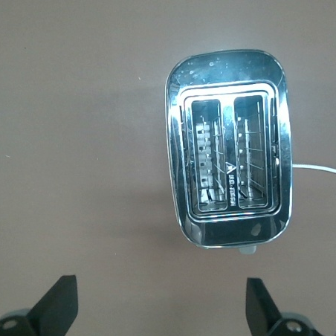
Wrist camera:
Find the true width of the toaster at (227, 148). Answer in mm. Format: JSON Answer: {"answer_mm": 155}
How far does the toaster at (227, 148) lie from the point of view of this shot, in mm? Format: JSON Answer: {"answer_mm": 364}
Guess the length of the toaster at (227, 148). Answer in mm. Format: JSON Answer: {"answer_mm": 247}
